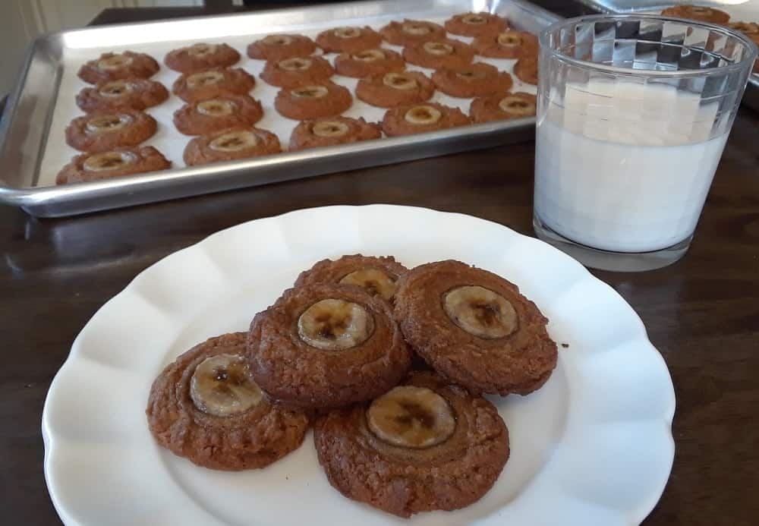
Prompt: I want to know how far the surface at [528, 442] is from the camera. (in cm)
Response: Depth: 34.0 cm.

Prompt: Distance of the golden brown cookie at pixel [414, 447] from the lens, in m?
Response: Around 0.324 m.

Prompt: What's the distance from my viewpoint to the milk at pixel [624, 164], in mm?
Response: 400 mm.

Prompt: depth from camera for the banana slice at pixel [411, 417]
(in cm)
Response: About 33.1 cm.

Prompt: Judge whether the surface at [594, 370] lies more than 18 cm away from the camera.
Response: Yep

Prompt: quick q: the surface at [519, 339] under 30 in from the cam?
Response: Yep

